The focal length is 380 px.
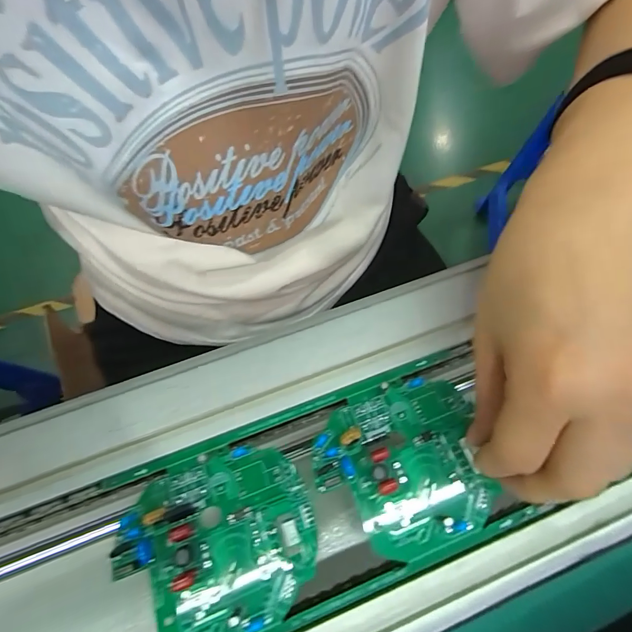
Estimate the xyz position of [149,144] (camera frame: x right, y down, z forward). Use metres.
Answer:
(-0.081, -0.083, 0.183)

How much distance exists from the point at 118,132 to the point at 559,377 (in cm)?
20.7

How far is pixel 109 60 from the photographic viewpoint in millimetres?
158

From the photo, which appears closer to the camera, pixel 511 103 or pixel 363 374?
pixel 363 374

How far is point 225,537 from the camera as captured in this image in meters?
0.188

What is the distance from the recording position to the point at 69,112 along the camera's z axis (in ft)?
0.527

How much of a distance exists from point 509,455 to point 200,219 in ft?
0.640

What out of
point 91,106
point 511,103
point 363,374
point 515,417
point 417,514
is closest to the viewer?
point 515,417

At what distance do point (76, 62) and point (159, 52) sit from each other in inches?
1.31

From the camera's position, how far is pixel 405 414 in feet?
0.700

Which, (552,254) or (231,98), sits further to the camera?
(231,98)

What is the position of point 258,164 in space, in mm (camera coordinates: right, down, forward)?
(-31, -81, 200)

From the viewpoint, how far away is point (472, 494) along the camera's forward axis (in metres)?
0.193

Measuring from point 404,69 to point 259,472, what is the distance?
0.767 ft

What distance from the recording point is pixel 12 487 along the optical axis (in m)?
0.194

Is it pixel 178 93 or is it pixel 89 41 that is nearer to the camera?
pixel 89 41

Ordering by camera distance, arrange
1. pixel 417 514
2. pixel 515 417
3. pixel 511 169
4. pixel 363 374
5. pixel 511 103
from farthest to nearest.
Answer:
pixel 511 103 → pixel 511 169 → pixel 363 374 → pixel 417 514 → pixel 515 417

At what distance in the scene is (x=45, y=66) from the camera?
5.84 inches

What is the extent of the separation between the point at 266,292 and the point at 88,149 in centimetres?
15.3

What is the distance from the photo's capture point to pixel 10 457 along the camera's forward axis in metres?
0.200

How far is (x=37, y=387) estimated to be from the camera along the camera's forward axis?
0.819 meters

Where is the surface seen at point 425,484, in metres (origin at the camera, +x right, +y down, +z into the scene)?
(0.057, 0.088, 0.196)

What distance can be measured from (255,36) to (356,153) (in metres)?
0.104
